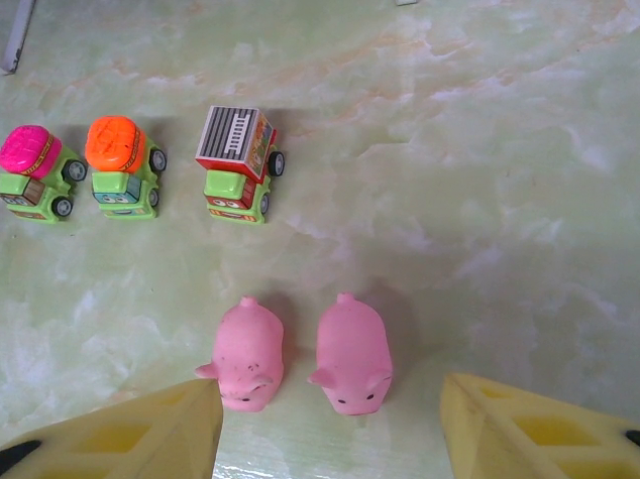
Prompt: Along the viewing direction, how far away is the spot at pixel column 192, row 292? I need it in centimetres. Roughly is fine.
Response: 21

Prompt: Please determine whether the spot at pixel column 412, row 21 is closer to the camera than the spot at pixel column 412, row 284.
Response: No.

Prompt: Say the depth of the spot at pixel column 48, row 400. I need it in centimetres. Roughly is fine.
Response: 21

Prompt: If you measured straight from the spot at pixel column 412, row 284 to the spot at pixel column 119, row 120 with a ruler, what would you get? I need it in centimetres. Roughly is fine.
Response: 17

